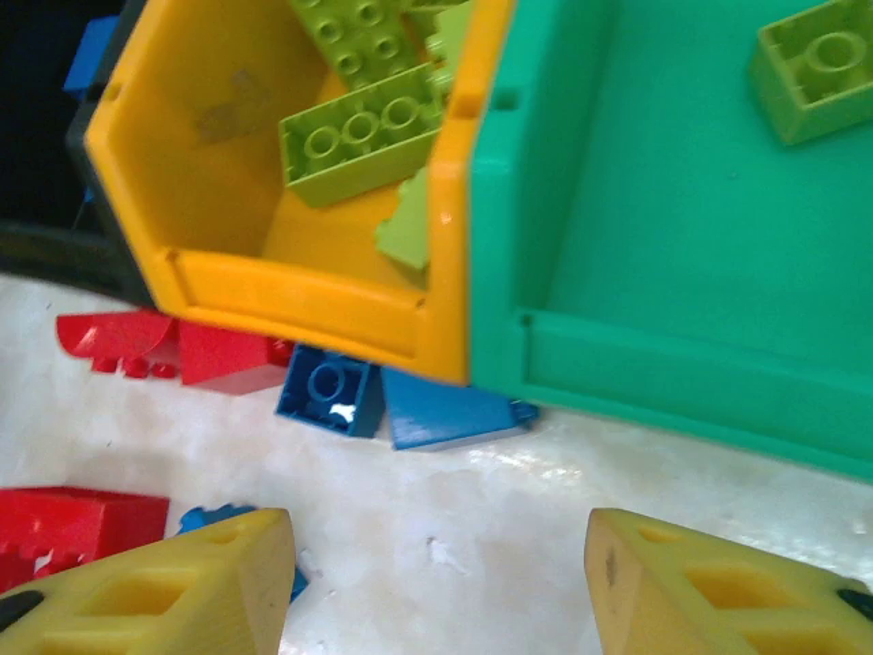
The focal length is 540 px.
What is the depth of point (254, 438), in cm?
21.8
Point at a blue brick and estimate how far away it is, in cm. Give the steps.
Pixel: (431, 415)
Edge pixels: (448, 447), (461, 388)
Apparent size = √((461 - 448)² + (447 - 388)²) = 60 px
Real size ≈ 1.8 cm
Distance from the camera = focal length · real size / apparent size = 540 · 1.8 / 60 = 16.2 cm
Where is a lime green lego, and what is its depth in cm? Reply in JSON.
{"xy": [359, 34], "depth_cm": 19.9}
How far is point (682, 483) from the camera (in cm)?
16.6
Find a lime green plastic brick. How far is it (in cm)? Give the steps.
Pixel: (364, 139)
Edge pixels: (347, 94), (382, 184)
Apparent size = √((382 - 347)² + (184 - 94)²) = 97 px
Real size ≈ 3.6 cm
Distance from the camera = focal length · real size / apparent size = 540 · 3.6 / 97 = 20.0 cm
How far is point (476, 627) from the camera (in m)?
0.175
